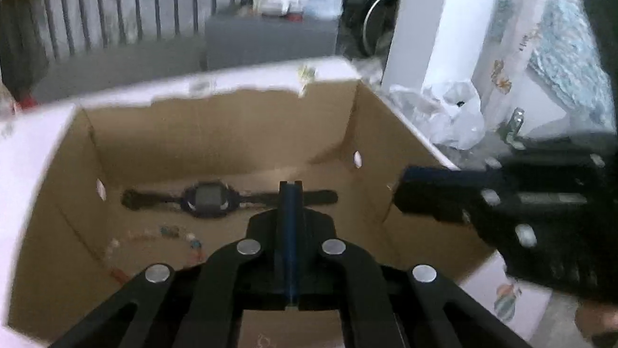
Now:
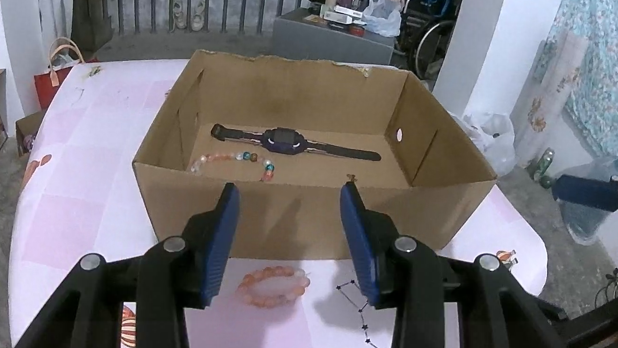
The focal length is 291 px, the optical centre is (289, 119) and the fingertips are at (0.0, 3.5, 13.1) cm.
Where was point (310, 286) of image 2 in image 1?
out of view
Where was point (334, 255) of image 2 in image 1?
out of view
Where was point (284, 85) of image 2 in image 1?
[196, 127]
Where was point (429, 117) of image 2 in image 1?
[390, 134]
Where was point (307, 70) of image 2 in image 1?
[222, 105]
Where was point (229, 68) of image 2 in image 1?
[123, 121]
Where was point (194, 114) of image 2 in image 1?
[96, 182]
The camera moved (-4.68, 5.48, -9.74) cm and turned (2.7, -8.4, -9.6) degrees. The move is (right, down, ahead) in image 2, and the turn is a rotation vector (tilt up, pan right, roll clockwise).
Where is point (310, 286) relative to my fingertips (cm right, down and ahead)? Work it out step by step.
In image 1: out of view, so can't triangulate
Estimated depth: about 22.8 cm
Right of the camera: about 1.9 cm
Down from the camera: about 14.9 cm
From the fingertips = (right, down, depth) - fingertips = (1.9, 14.9, 22.8) - (0.0, 3.5, 13.1) = (1.9, 11.4, 9.7) cm
Would the fingertips close on that exact spot? no
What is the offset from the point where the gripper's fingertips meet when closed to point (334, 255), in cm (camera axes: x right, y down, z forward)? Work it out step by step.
In image 1: out of view, so can't triangulate
Estimated depth: about 24.7 cm
Right of the camera: about 4.2 cm
Down from the camera: about 12.7 cm
From the fingertips = (right, down, depth) - fingertips = (4.2, 12.7, 24.7) - (0.0, 3.5, 13.1) = (4.2, 9.2, 11.6) cm
Would the fingertips close on that exact spot? no
